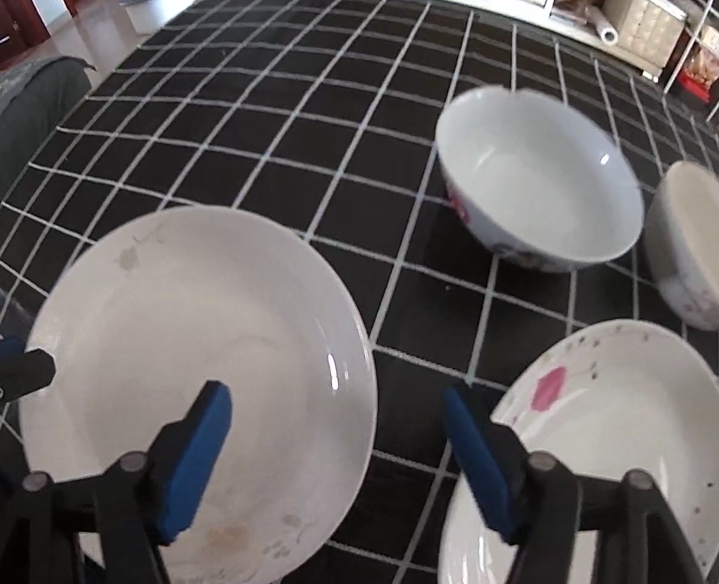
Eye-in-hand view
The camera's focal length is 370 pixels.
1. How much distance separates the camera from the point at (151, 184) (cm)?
21.9
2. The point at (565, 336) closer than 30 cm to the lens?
yes
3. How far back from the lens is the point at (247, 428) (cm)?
15.0
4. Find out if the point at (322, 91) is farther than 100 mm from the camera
yes
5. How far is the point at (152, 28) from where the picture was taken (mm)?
1079
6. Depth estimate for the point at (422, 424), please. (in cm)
16.3
